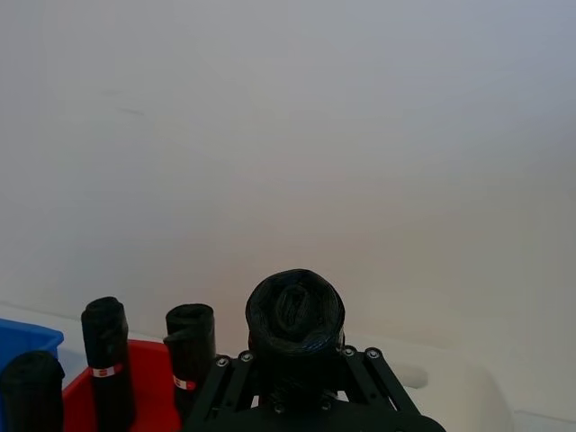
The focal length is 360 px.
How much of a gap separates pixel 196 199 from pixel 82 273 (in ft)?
0.810

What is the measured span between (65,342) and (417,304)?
0.529 m

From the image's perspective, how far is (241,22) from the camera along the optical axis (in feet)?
1.325

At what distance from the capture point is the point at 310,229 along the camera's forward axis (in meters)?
0.455

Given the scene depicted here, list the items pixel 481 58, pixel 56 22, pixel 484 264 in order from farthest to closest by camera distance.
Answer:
1. pixel 56 22
2. pixel 484 264
3. pixel 481 58

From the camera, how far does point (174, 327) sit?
0.341 m

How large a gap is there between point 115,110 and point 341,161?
307 millimetres

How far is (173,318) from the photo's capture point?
34.8 centimetres

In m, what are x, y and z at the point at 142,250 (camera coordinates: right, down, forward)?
(-0.213, 0.051, 0.523)

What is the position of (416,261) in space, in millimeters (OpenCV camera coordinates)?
(159, 56, 436)

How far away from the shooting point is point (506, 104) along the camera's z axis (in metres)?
0.366

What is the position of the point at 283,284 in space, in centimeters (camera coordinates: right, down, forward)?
(-0.1, 2.7, 14.1)

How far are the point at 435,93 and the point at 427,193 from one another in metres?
0.110

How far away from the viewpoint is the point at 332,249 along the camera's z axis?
457mm

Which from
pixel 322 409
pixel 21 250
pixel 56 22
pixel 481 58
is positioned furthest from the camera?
pixel 21 250

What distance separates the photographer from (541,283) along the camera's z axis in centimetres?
40.9

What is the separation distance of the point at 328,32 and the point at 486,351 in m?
0.433

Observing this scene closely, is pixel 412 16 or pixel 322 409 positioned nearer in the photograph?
pixel 322 409

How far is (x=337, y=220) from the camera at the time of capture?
1.458 feet

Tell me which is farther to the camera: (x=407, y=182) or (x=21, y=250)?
(x=21, y=250)

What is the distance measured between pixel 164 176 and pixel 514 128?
42.3 cm

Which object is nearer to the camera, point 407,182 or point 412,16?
point 412,16

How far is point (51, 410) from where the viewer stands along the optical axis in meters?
0.276
